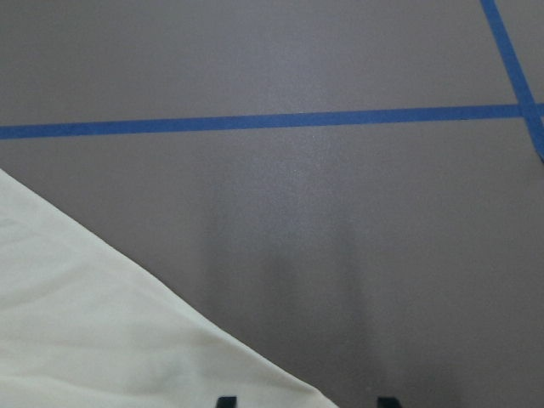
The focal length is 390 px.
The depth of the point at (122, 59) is 27.4 centimetres.
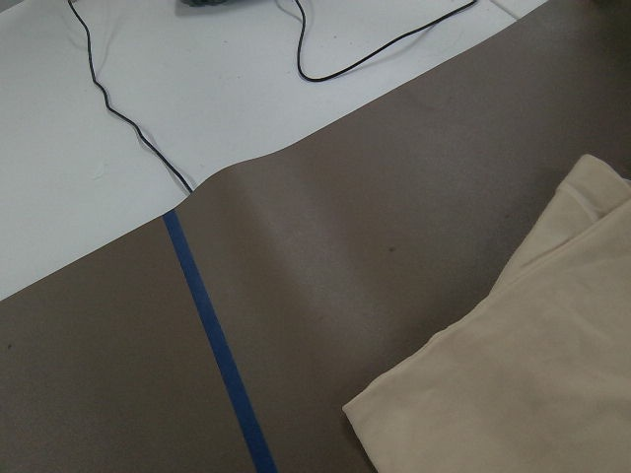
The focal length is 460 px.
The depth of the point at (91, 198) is 51.1 centimetres.
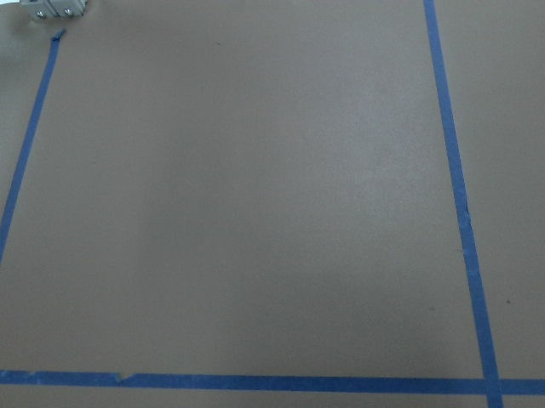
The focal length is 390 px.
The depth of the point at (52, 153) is 38.0 centimetres.
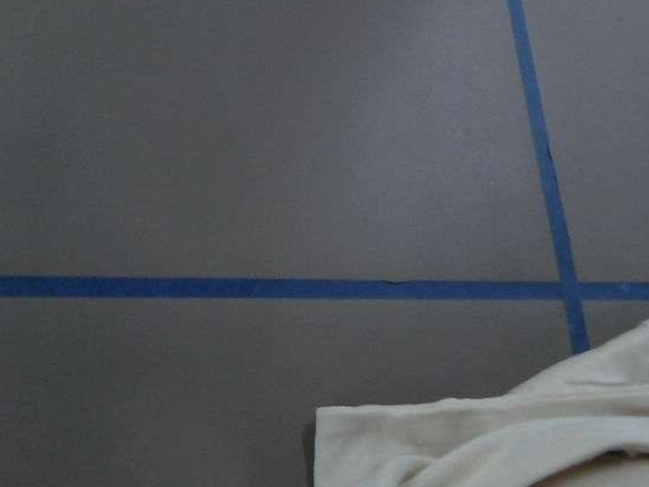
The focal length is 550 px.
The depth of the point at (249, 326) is 26.7 centimetres.
